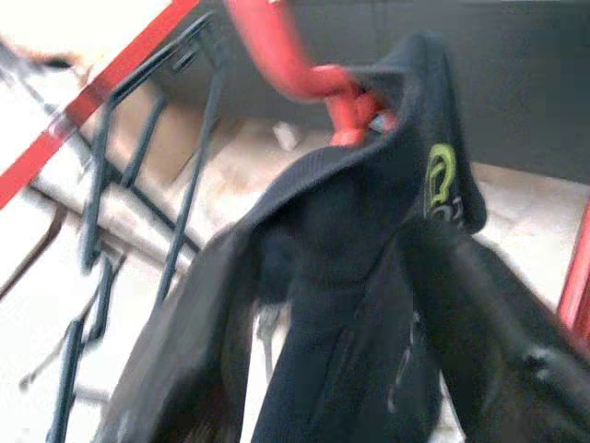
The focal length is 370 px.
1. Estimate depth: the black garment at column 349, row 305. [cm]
10.9 cm
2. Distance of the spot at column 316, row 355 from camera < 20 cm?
yes
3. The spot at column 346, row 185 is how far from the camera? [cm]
9.4 cm
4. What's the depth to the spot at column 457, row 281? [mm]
71 mm
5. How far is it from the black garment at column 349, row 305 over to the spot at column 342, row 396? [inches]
1.1 in
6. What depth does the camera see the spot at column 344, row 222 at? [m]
0.098 m
